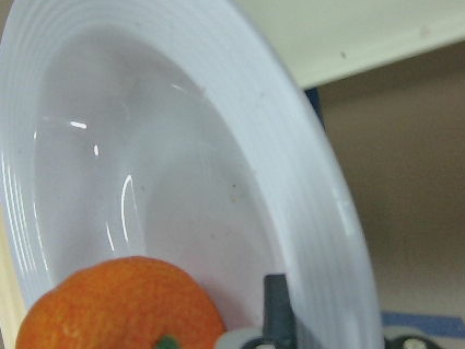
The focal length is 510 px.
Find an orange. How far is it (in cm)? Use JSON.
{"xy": [119, 310], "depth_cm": 16.1}
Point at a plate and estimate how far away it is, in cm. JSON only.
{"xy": [158, 135], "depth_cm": 19.4}
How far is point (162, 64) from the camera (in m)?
0.155
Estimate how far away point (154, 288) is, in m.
0.172
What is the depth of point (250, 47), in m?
0.118
